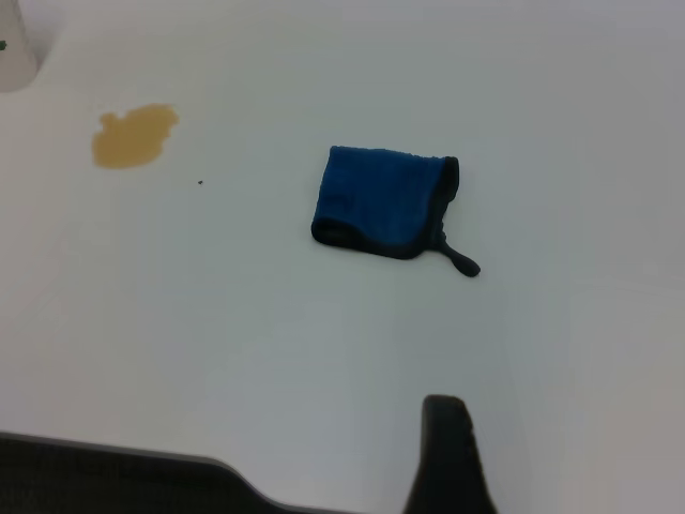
Estimate depth: the stain at (134, 136). (Unit: m)
0.614 m.
how far away is the rag at (385, 203) from the camera in this shot
(Unit: m)
0.557 m.
Give me the range from the camera to the spot at (193, 105). (Unit: m)
0.636 m.
whats closer to the camera the spot at (256, 278) or the spot at (198, 475)
The spot at (198, 475).
The spot at (333, 47) is further than the spot at (438, 283) by how much? (Unit: m)
0.148 m.
